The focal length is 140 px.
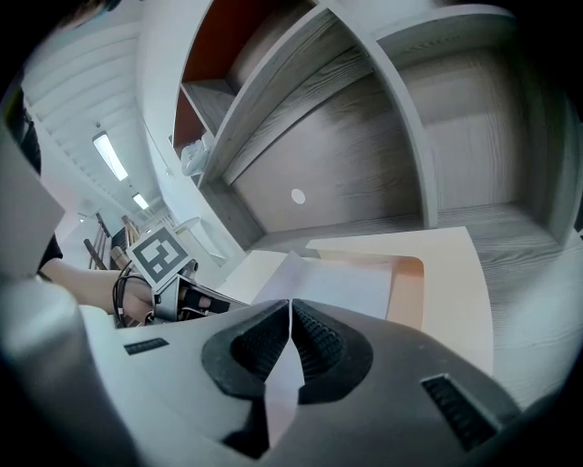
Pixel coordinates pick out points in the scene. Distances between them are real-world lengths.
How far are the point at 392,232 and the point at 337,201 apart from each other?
0.491ft

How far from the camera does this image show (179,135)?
36.5 cm

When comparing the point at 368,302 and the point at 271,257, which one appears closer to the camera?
the point at 368,302

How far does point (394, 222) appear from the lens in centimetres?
25.3

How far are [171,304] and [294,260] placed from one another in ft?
0.736

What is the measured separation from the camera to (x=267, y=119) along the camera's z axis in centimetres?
27.1

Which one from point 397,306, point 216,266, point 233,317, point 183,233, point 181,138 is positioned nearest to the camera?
point 233,317

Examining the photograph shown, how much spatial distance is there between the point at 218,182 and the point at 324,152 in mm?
468

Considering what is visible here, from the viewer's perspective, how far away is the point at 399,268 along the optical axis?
0.164m

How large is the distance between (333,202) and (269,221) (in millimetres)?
310

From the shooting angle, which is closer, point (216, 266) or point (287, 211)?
point (287, 211)

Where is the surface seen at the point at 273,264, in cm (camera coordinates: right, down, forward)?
(-4.4, 8.2, 35.6)

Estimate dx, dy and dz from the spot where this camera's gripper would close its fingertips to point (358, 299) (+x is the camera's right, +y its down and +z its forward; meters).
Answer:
(0.105, 0.042, 0.067)

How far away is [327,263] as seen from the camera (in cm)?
26.7

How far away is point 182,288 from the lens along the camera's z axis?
0.456 ft

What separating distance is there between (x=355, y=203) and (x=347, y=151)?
121 millimetres

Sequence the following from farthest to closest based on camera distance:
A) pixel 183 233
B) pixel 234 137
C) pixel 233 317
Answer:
pixel 183 233 → pixel 234 137 → pixel 233 317

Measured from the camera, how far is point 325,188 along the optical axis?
0.332 m

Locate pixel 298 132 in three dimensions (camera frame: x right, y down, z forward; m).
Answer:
(0.019, -0.231, 0.274)

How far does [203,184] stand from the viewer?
0.476 m

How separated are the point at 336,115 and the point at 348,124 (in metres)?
0.029

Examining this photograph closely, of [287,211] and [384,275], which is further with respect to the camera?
[287,211]

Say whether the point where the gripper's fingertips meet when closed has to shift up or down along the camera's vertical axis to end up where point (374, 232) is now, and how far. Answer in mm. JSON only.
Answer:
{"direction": "up", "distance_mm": 55}

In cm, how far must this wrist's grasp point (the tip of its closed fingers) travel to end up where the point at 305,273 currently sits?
18.0

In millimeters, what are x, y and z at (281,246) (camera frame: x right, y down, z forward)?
(-31, 45, 451)

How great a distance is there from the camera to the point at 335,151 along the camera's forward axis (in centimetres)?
25.9

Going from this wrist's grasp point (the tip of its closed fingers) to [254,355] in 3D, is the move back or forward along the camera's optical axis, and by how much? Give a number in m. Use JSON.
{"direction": "back", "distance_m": 0.043}
